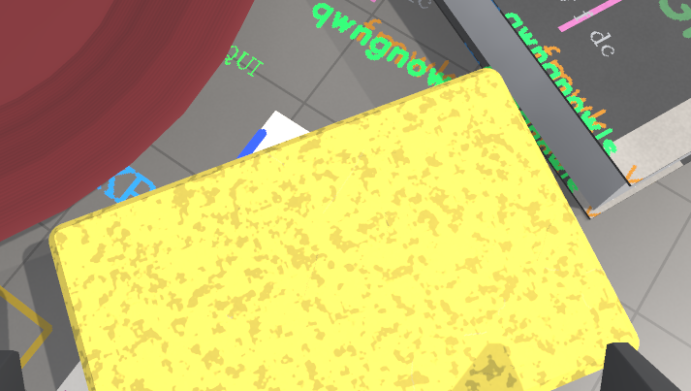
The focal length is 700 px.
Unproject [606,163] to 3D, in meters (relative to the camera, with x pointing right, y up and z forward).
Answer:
(0.061, 0.007, 0.165)

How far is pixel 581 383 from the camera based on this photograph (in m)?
0.170

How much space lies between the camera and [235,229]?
14.5 centimetres

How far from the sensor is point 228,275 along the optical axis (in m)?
0.142

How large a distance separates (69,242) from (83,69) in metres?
0.063

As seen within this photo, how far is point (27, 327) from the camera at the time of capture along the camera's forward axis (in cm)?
17.3

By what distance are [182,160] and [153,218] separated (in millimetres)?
44

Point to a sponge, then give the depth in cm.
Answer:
(345, 276), 14.2 cm

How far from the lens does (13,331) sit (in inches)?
6.80

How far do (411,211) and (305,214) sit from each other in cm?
2.2

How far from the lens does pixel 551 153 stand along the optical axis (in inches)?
7.35

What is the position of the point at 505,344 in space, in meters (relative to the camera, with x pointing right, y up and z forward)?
(0.031, -0.029, 0.138)

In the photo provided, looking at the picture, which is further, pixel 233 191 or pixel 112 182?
pixel 112 182

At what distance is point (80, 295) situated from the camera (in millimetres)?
141

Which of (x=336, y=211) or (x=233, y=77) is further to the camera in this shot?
(x=233, y=77)

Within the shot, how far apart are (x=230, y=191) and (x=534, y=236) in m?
0.064

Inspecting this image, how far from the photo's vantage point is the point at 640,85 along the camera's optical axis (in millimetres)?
163
